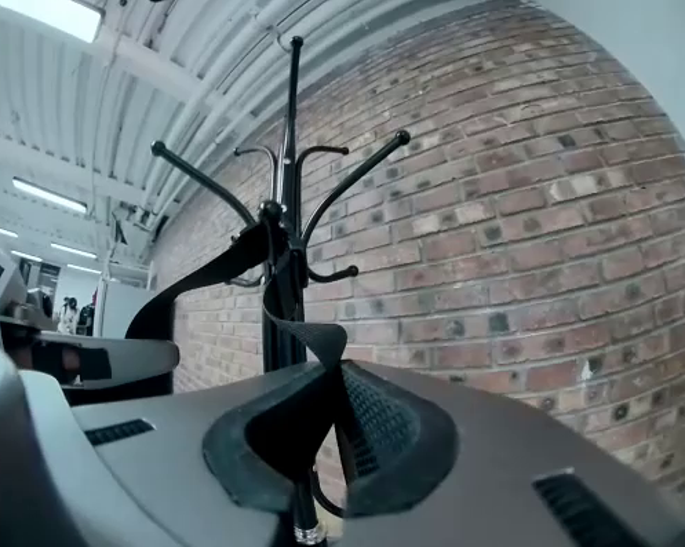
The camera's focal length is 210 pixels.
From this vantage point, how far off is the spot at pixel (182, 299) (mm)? Approximately 1291 mm
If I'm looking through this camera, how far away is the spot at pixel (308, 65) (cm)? Approximately 78.8 cm
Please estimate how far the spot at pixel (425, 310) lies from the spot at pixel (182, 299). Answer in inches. Approximately 62.8 in
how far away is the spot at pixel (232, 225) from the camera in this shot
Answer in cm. Approximately 100.2 cm
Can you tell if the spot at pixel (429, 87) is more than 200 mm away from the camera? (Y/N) Y
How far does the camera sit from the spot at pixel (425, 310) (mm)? Approximately 434 mm
